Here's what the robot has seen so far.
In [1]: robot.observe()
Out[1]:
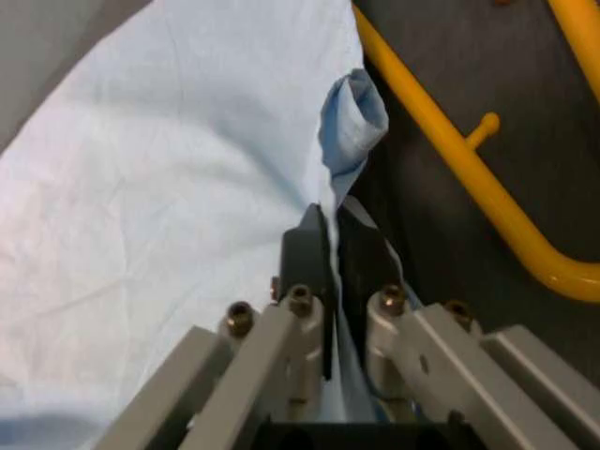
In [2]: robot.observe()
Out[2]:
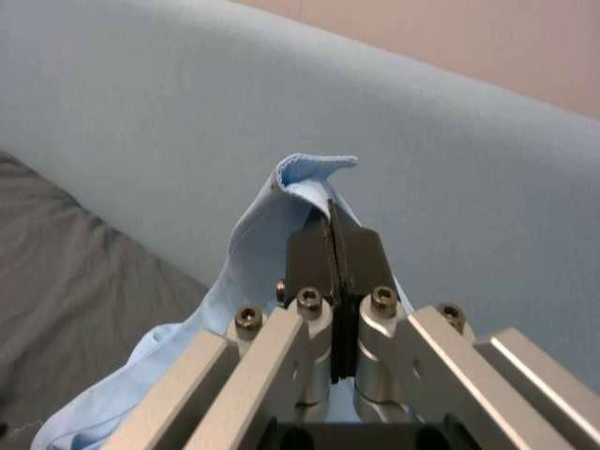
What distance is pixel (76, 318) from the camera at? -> 455 millimetres
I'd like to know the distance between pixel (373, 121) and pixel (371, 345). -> 361 millimetres
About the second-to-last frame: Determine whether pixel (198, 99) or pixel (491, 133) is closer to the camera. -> pixel (491, 133)
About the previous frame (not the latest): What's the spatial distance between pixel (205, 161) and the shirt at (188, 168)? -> 13 millimetres
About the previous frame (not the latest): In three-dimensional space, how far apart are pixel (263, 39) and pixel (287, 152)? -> 56 millimetres
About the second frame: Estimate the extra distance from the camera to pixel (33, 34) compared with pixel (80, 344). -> 176 millimetres
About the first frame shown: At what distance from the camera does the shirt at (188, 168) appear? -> 201 millimetres
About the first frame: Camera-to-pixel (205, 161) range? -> 197 millimetres
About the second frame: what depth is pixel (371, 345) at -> 91 millimetres
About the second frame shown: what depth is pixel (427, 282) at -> 443 millimetres
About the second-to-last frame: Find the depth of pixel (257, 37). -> 186 millimetres
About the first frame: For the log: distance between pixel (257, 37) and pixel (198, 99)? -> 50 millimetres
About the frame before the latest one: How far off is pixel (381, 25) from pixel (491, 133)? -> 84 millimetres
